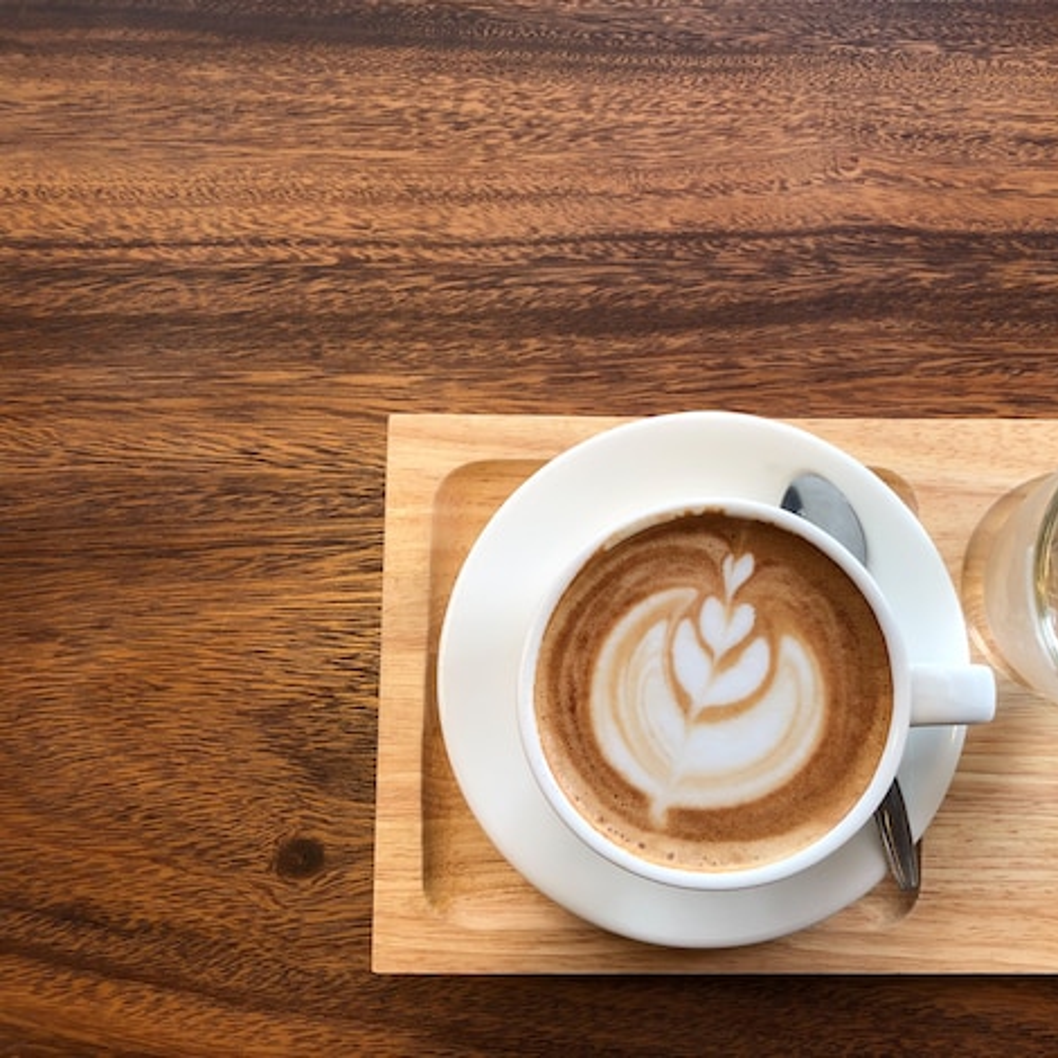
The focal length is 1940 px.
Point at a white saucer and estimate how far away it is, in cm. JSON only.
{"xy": [521, 593], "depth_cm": 52.1}
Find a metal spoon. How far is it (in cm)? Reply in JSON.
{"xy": [852, 536], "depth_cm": 52.3}
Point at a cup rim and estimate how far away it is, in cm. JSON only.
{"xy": [770, 865], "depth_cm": 49.0}
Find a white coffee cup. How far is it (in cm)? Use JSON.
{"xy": [725, 692], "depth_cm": 50.7}
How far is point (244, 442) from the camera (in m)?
0.573
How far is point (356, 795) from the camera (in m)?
0.560
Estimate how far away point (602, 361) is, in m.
0.578
